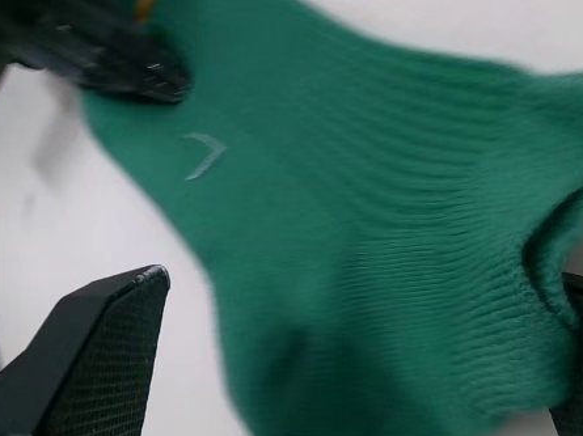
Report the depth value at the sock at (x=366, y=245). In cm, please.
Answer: roughly 11.3 centimetres
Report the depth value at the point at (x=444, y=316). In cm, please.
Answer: roughly 9.4 centimetres
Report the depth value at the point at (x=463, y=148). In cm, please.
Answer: roughly 10.3 centimetres
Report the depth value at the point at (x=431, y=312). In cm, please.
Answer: roughly 9.7 centimetres
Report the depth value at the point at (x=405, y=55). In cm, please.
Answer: roughly 12.0 centimetres
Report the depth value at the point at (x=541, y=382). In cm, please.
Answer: roughly 7.9 centimetres
